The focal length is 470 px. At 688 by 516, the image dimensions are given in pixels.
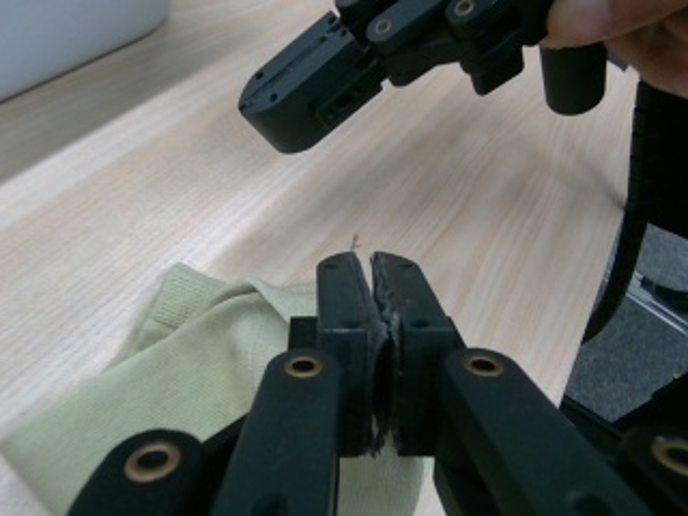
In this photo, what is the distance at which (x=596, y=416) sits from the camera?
404 millimetres

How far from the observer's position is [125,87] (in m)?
0.199

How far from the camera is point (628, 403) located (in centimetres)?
106.8

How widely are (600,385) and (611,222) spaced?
0.975 metres

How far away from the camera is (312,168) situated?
208 mm

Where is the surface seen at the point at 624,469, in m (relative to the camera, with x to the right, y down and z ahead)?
(0.034, 0.026, 0.058)

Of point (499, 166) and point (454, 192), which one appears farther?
point (499, 166)

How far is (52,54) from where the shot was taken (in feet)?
0.570

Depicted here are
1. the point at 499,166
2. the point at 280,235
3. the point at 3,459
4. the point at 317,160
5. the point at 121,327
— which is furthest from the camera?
the point at 499,166

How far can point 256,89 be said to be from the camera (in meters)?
0.141

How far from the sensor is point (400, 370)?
0.076 metres

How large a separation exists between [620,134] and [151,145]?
28.9 centimetres

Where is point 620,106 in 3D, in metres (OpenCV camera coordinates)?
(0.193, -0.106, 0.331)

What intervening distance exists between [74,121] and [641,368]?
51.27 inches

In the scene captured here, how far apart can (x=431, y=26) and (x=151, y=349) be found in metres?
0.123

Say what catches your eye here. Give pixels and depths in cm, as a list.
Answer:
- cloth (194, 396): 13.0 cm

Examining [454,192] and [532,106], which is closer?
[454,192]

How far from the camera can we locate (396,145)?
0.234 metres
